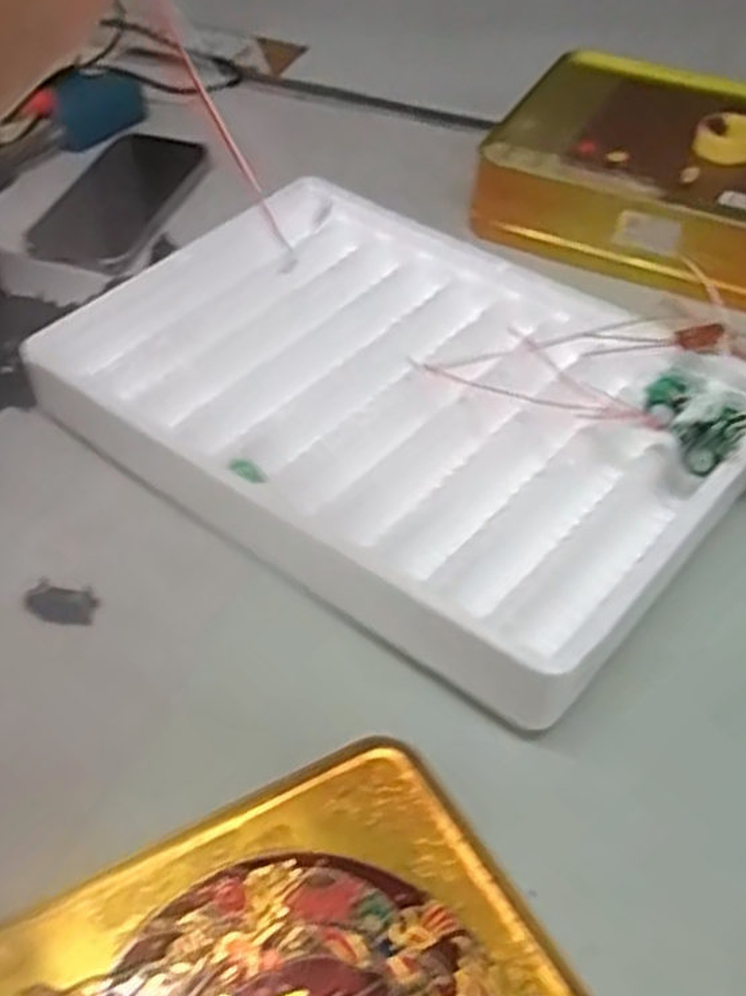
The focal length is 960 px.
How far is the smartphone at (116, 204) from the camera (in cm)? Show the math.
Edge pixels: (181, 140), (62, 265)
Physical size across the view ~ 12.7 cm
Size in pixels = sqrt((181 - 62)**2 + (265 - 140)**2) = 173 px
Depth = focal length * physical size / size in pixels = 960 * 12.7 / 173 = 70.5 cm
